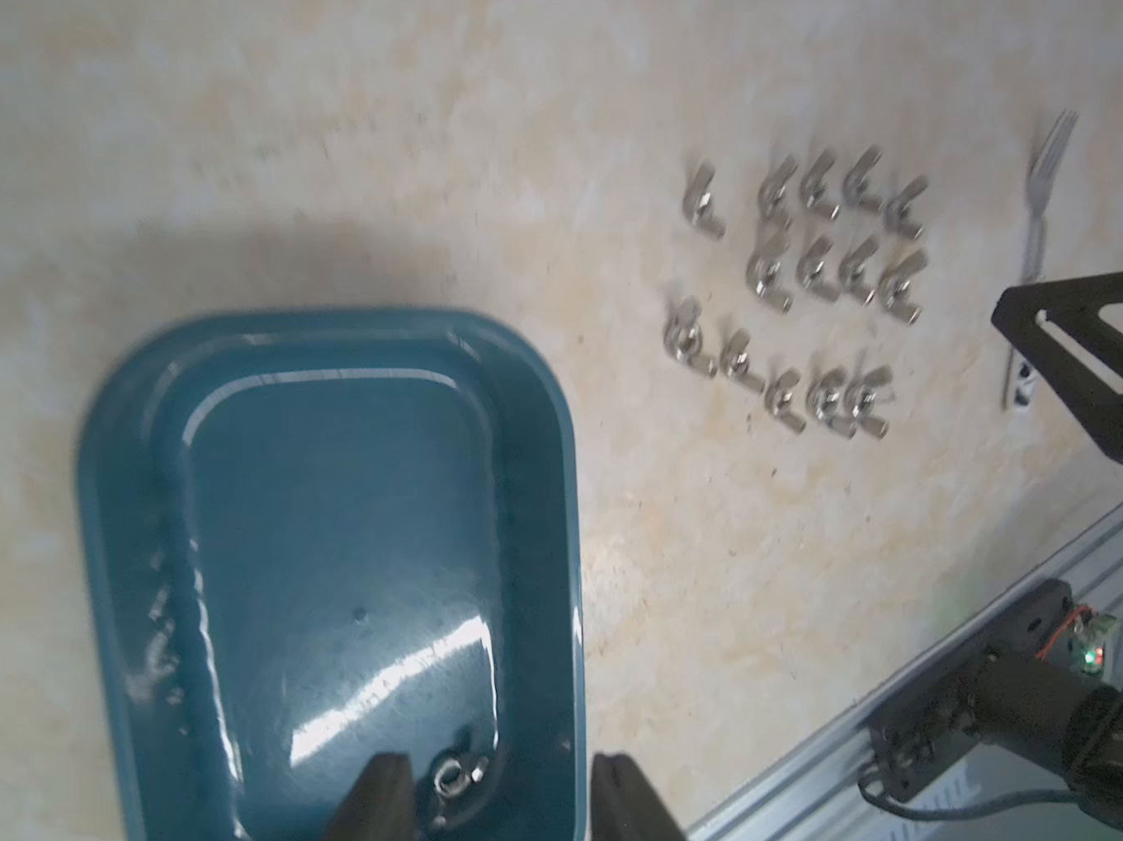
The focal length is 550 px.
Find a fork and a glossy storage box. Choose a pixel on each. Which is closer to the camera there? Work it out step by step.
Fork: pixel (1040, 177), depth ≈ 36.6 cm
Glossy storage box: pixel (326, 470), depth ≈ 24.2 cm
Depths: 24.2 < 36.6
Answer: glossy storage box
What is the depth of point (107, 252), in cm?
21.0
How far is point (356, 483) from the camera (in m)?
0.25
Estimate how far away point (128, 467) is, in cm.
19.9
